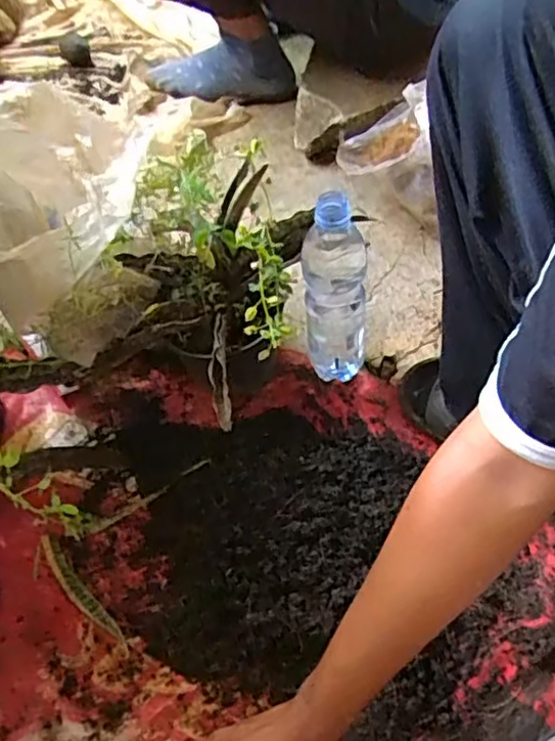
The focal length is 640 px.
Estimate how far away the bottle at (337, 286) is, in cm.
68.9
